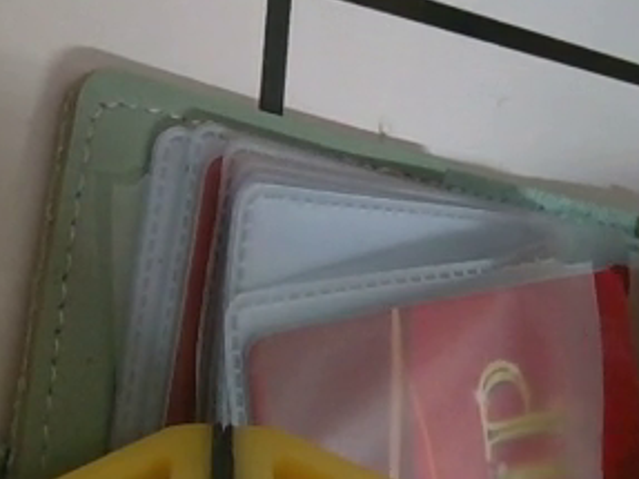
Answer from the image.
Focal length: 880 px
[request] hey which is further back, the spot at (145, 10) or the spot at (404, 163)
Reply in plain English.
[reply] Of the spot at (145, 10) and the spot at (404, 163), the one farther from the camera is the spot at (404, 163).
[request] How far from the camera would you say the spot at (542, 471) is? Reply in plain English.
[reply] The spot at (542, 471) has a depth from the camera of 120 mm.
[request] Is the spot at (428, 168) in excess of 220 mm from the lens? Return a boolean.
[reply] False
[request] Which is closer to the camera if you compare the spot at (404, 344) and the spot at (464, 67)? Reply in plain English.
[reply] Checking the spot at (404, 344) against the spot at (464, 67), the one with less depth is the spot at (404, 344).
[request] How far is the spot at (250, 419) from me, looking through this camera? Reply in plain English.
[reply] Measured from the camera, the spot at (250, 419) is 101 mm away.
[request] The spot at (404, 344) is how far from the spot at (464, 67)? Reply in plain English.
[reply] Taking depth into account, the spot at (464, 67) and the spot at (404, 344) are 47 mm apart.
